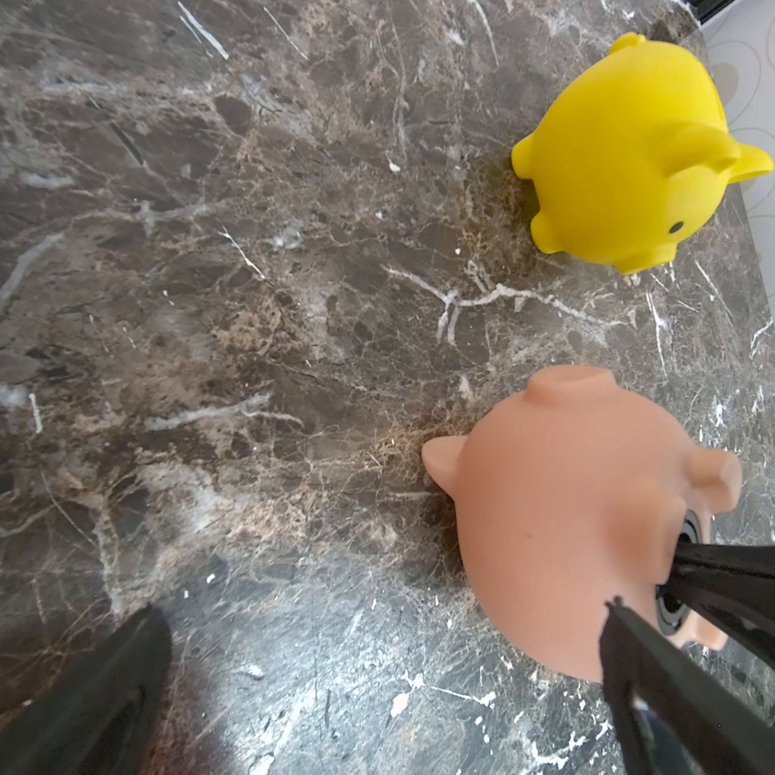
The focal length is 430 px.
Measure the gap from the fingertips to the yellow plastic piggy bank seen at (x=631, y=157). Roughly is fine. Close to 26cm.
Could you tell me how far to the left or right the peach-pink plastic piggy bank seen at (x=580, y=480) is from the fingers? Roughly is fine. 7cm right to line up with the peach-pink plastic piggy bank seen at (x=580, y=480).
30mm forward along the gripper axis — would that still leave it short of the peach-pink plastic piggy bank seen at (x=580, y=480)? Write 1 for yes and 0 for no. 1
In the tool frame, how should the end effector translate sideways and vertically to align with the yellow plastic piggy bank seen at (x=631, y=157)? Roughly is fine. The sideways and vertical offset from the gripper's axis to the yellow plastic piggy bank seen at (x=631, y=157) is 13cm right and 9cm up.
